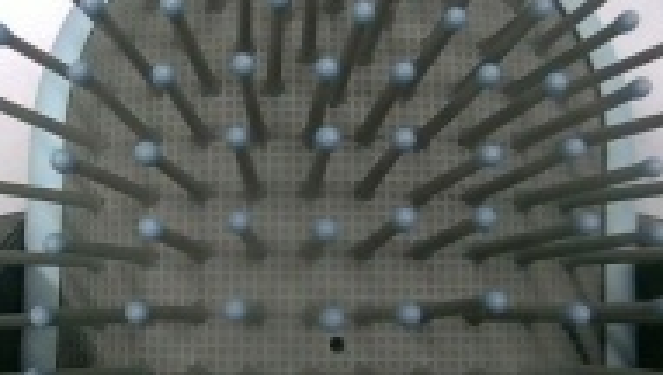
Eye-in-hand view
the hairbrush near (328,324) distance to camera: 3 inches.
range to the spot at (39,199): 3 inches.
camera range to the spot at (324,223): 3 inches.
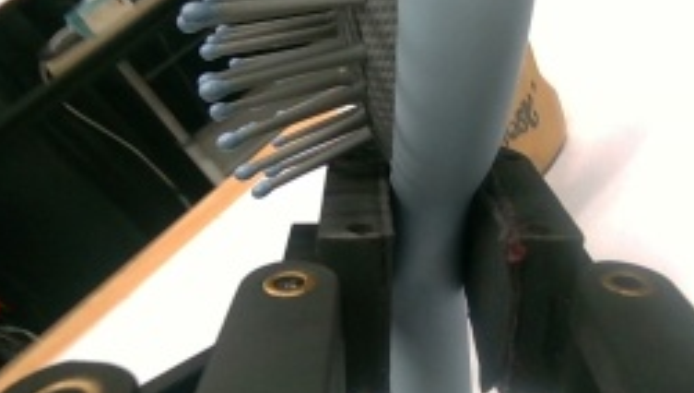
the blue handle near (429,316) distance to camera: 4 inches.
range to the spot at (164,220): 68 inches.
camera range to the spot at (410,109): 3 inches.
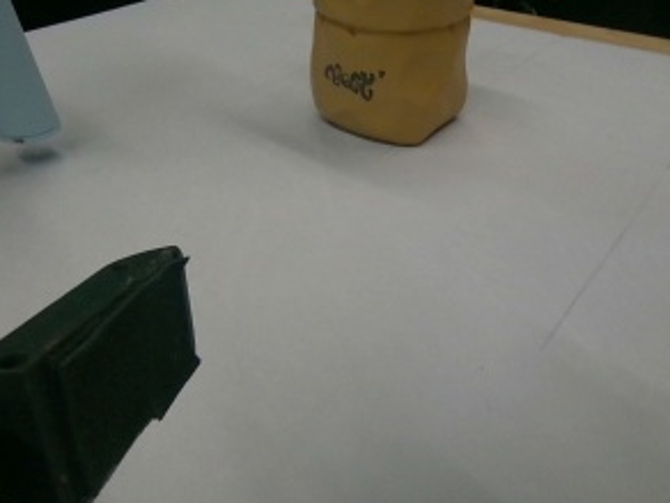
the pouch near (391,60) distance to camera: 9 inches.
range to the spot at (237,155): 11 inches.
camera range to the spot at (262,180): 10 inches.
